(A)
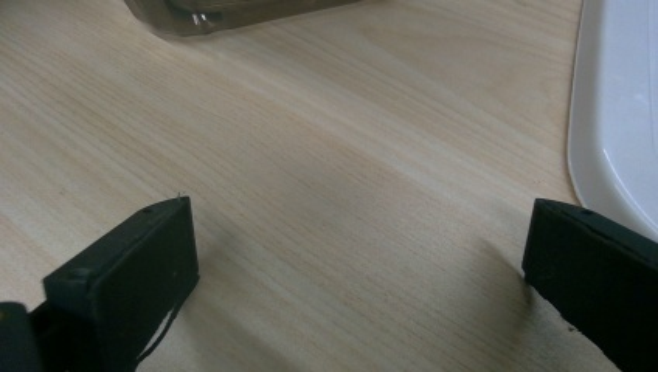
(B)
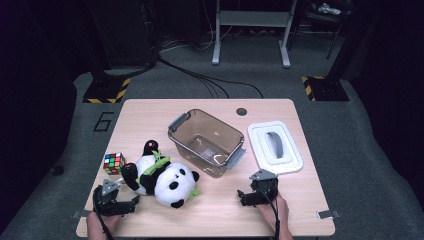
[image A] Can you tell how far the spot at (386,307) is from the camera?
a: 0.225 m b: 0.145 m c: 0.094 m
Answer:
c
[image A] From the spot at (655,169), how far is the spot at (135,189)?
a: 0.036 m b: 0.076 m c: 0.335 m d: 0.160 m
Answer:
d
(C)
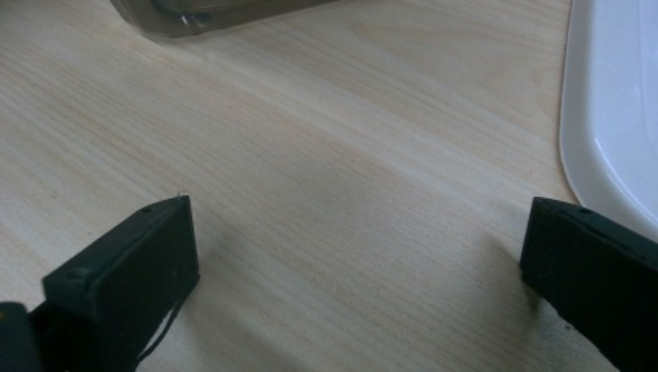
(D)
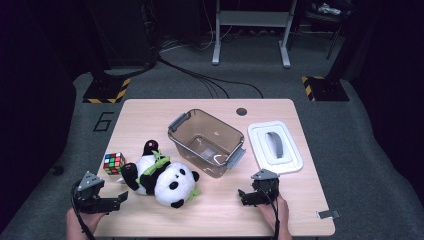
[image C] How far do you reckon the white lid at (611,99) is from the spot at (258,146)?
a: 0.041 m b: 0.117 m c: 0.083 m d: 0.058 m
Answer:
b
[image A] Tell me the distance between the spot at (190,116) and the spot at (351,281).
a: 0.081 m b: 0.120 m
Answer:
a
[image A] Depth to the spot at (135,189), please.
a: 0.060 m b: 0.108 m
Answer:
b
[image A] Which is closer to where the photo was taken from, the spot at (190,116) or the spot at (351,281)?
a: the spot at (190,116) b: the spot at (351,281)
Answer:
b
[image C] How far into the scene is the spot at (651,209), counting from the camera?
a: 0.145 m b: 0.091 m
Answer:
b
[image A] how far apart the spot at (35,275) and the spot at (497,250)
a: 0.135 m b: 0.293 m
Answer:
a
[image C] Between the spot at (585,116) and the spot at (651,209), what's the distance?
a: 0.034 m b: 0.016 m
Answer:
a
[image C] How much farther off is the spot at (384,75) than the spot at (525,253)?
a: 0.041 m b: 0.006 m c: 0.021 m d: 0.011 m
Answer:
a
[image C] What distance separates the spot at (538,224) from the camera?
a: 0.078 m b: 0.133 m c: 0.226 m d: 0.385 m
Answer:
a
